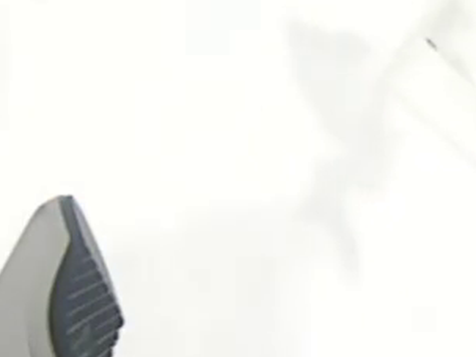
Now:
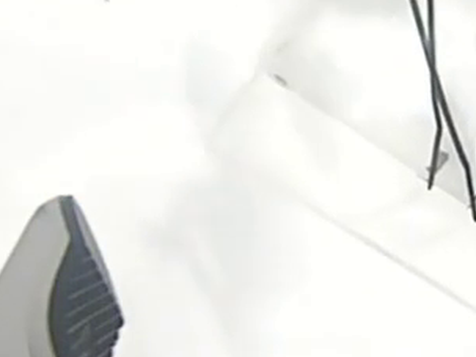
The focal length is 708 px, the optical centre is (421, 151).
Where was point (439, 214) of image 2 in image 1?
out of view
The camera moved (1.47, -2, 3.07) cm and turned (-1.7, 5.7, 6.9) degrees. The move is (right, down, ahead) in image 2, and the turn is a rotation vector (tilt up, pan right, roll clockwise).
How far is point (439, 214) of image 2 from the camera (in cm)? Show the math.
Same point in image 1: out of view, so can't triangulate
Depth ≈ 21.0 cm
